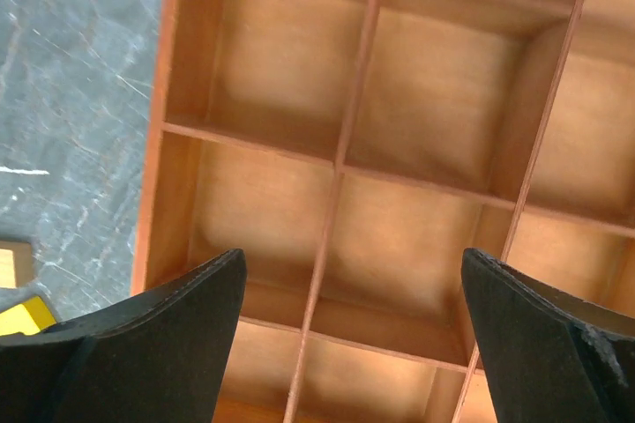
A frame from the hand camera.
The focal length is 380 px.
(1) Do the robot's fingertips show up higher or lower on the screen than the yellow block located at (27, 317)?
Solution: Higher
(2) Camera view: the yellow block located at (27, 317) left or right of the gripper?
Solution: Left
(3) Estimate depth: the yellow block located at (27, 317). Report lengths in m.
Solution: 0.231 metres
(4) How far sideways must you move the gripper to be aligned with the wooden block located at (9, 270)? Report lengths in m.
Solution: Left: 0.206 metres
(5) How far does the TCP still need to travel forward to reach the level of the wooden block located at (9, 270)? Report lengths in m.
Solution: 0.034 metres
